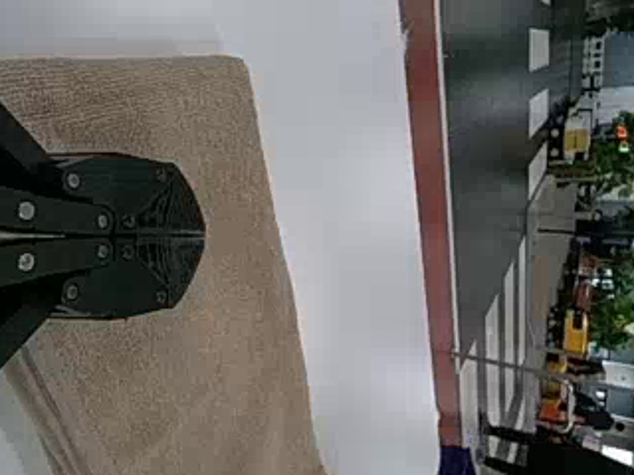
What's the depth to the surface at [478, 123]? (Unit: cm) 388.8 cm
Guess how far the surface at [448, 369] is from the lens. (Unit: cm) 363.3 cm
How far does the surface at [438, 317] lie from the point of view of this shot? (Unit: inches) 131.7 in
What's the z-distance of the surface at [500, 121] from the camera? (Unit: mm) 4559 mm
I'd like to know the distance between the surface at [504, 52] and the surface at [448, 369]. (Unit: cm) 343.6 cm
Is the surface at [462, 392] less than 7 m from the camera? Yes
